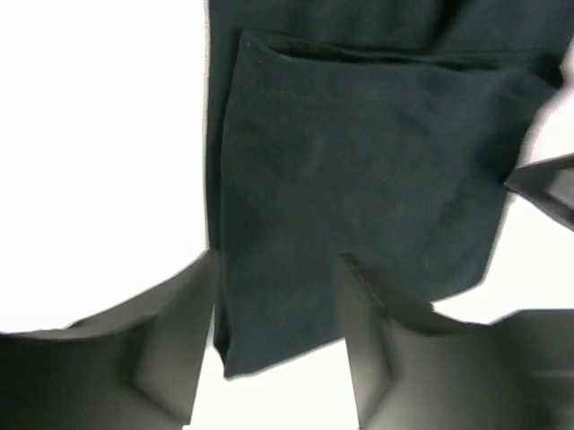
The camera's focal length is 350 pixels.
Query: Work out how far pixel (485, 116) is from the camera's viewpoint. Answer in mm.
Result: 218 mm
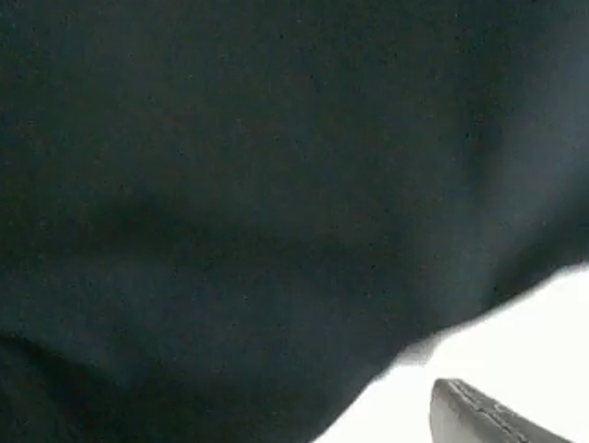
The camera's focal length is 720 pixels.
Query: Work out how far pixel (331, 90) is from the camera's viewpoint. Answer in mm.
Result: 128 mm
